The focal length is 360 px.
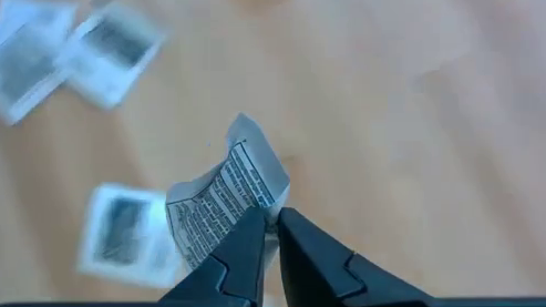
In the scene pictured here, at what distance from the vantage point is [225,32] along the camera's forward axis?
8.98 inches

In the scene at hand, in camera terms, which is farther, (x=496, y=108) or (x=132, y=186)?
(x=496, y=108)

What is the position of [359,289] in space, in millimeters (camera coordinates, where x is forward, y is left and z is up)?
(62, -15, -23)

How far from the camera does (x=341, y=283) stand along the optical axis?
6.5 cm

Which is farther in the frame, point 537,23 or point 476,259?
point 537,23

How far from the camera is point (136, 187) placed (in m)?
0.205

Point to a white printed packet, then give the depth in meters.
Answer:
[224,192], 0.113 meters

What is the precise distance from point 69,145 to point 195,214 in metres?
0.137

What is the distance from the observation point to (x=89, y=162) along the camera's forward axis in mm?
207

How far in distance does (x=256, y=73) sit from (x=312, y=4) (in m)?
0.058

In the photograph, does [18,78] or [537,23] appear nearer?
[18,78]

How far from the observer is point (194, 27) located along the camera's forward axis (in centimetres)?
22.8

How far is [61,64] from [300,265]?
20.9cm

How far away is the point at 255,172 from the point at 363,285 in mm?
58

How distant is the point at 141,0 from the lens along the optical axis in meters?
0.230

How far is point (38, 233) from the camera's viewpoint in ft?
0.648

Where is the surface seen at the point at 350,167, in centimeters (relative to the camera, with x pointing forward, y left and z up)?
(21.4, -4.4, -0.8)

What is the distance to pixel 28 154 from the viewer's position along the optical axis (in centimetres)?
20.6
